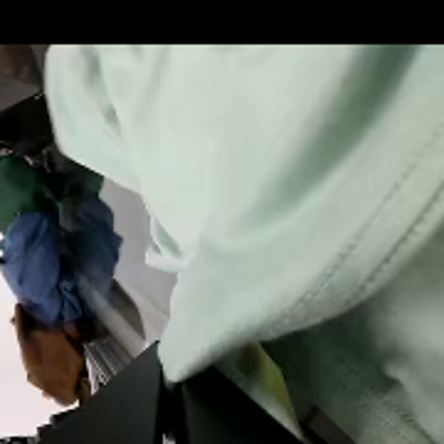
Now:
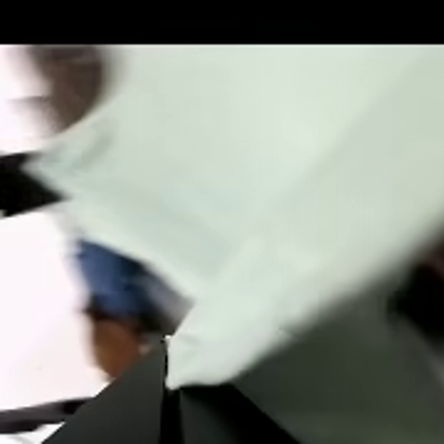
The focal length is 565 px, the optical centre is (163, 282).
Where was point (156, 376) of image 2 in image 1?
on the gripper
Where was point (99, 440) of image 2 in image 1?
on the gripper
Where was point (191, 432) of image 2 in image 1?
on the gripper
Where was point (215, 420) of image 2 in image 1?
on the gripper
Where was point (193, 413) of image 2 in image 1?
on the gripper
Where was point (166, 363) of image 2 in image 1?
on the gripper
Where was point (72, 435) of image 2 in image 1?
on the gripper
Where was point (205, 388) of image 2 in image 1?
on the gripper
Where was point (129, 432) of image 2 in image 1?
on the gripper
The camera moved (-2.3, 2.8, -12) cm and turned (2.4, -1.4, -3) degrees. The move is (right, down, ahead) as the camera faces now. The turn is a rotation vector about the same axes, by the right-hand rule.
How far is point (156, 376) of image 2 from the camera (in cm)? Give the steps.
Same point in image 1: it moves with the camera, so can't triangulate
Depth: about 13.7 cm
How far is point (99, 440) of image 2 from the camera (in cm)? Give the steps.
Same point in image 1: it moves with the camera, so can't triangulate
Depth: about 10.5 cm
